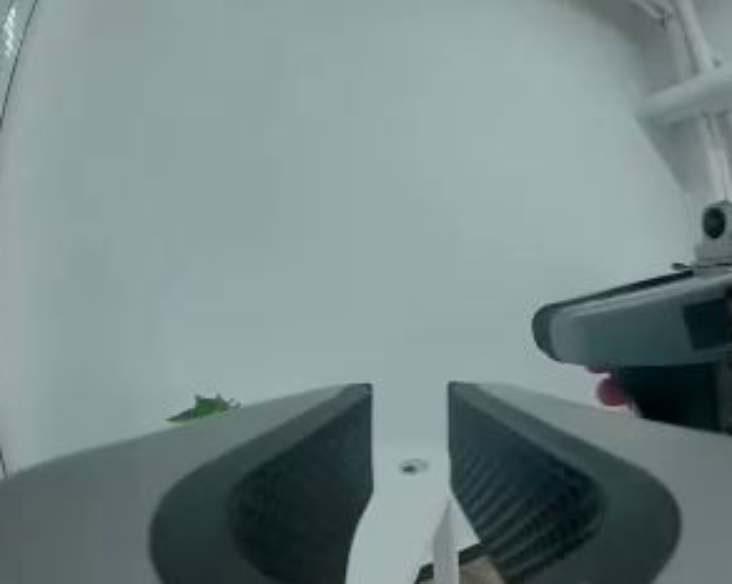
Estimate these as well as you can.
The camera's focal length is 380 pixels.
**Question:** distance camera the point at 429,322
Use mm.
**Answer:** Approximately 1307 mm.

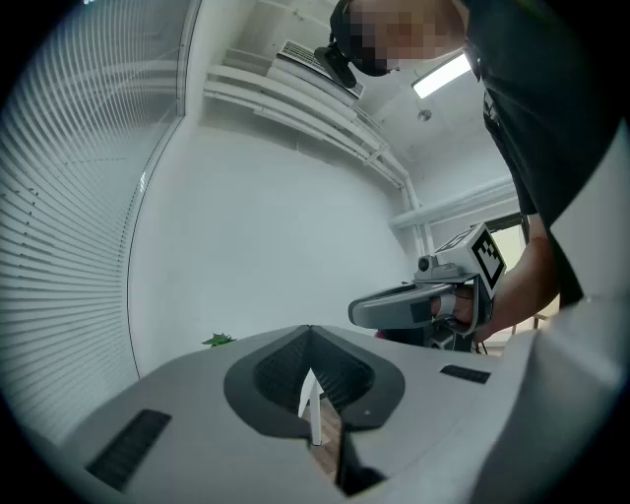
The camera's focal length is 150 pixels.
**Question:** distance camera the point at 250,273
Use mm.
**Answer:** Approximately 1040 mm.

